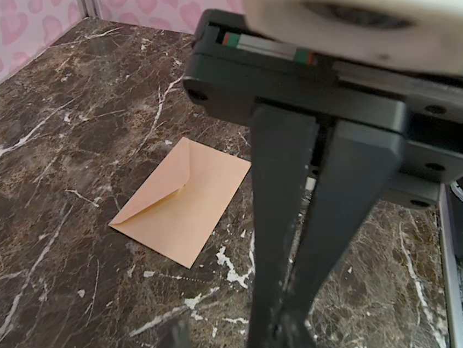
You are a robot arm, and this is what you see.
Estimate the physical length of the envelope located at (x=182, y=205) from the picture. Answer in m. 0.155 m
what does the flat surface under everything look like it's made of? it looks like dark brown marble with white veins, or something made to look like it.
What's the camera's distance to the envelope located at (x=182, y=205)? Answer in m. 0.456 m
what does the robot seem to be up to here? it seems to be getting ready to pick up the envelope, though it isn't holding it yet.
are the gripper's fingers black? yes, they're black
